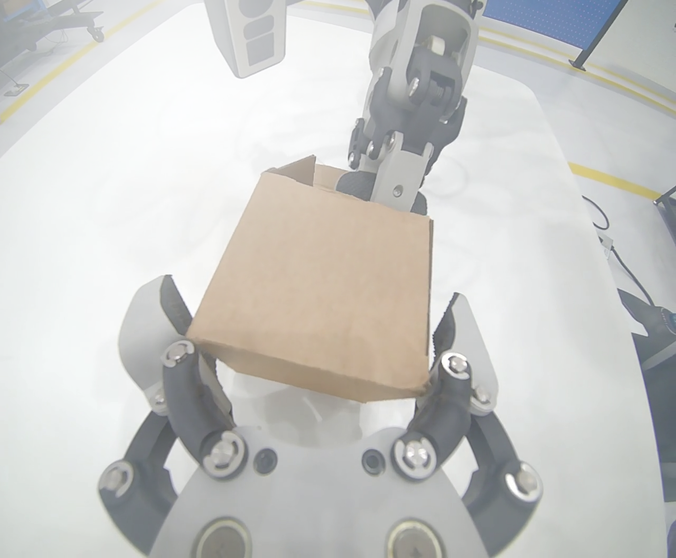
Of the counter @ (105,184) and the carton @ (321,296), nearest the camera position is the carton.
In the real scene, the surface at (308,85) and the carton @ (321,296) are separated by 32 cm, point to point.
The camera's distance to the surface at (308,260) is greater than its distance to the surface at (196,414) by 3 cm.
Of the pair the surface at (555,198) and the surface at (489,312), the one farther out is the surface at (555,198).
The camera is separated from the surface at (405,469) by 5 cm.
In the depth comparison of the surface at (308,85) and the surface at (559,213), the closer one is the surface at (559,213).
